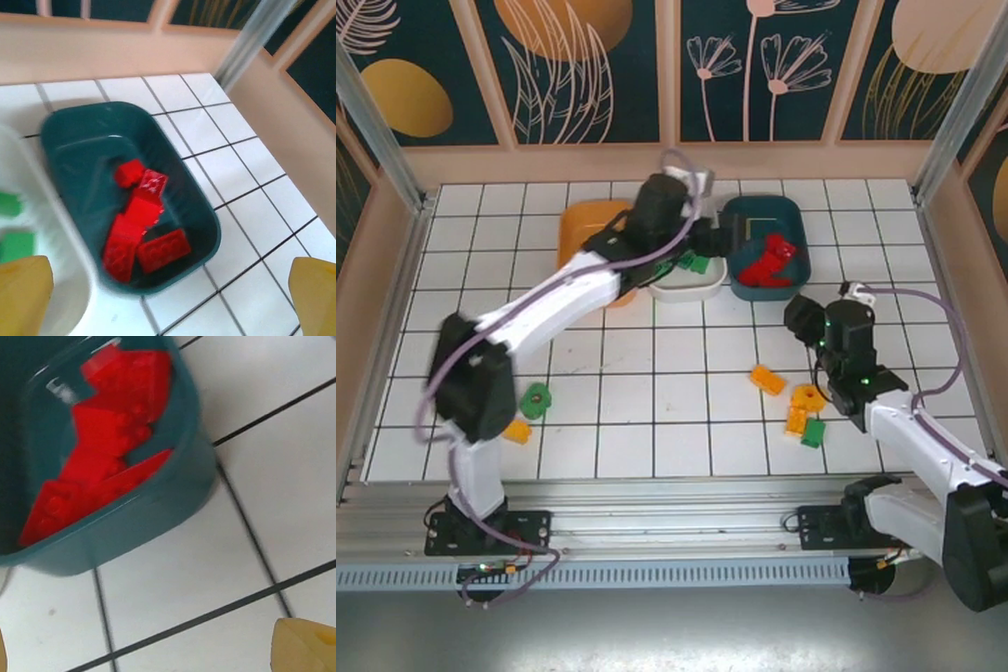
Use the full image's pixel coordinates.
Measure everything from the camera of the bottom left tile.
pixel (171, 542) depth estimate = 260mm.
the red legos located at (105, 456) distance from lens = 282mm.
pixel (163, 606) z distance from camera = 245mm.
camera-to-pixel (12, 519) distance = 290mm.
sensor-to-pixel (202, 623) distance = 232mm.
